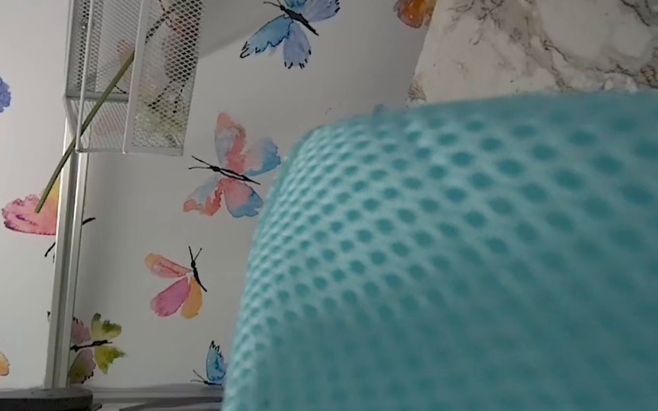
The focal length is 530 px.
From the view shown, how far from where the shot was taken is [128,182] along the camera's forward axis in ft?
2.215

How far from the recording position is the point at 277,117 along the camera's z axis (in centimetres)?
70.7

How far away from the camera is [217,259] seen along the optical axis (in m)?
0.778

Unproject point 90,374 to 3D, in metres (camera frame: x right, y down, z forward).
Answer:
(-0.363, 0.237, 0.782)

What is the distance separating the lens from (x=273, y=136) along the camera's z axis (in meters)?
0.719

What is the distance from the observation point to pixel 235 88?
0.668 meters

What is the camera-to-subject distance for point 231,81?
0.662 m

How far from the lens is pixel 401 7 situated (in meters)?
0.686

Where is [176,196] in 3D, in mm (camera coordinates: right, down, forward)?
(-212, -13, 712)

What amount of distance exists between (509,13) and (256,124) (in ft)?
1.069

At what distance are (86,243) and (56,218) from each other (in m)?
0.082

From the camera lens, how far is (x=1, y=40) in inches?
21.51

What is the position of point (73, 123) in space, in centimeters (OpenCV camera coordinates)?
(-27.7, -8.2, 53.1)

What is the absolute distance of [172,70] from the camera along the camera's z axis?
45.2 centimetres

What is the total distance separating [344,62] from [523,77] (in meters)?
0.257
